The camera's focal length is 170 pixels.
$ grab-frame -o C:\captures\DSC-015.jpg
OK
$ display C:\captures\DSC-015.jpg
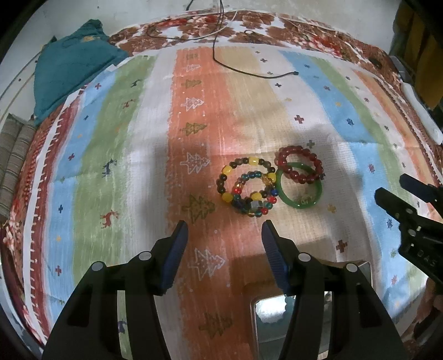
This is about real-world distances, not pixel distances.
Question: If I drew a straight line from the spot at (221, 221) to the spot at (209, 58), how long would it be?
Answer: 40 centimetres

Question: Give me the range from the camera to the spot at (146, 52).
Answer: 39 centimetres

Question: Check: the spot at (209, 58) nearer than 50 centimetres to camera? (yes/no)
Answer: Yes

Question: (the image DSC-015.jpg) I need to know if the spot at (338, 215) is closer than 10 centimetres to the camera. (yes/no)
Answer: No

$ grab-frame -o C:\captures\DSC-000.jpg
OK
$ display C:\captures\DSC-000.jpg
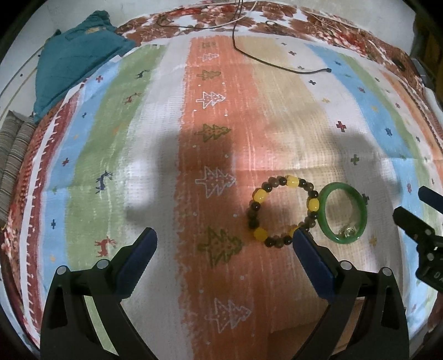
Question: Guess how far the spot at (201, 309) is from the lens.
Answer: 12 centimetres

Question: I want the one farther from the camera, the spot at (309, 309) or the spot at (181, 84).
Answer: The spot at (181, 84)

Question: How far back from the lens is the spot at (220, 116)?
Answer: 21 centimetres

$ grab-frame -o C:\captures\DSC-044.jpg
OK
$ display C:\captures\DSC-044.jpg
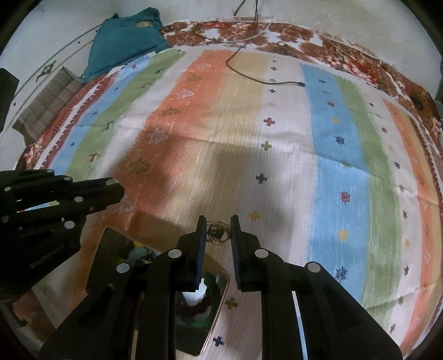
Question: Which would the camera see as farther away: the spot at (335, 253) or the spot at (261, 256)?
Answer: The spot at (335, 253)

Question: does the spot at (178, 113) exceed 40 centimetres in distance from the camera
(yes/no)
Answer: No

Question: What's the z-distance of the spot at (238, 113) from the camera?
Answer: 30 centimetres

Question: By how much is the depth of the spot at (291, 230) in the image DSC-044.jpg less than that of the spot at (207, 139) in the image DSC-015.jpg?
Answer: 5 centimetres

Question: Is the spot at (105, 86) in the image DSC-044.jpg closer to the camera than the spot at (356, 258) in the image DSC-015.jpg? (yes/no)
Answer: No

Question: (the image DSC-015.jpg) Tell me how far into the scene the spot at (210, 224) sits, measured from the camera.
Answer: 20 centimetres

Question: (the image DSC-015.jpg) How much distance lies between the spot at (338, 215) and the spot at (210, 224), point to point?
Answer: 19 centimetres

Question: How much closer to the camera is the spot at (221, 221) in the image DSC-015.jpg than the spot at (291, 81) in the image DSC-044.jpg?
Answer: 14 centimetres

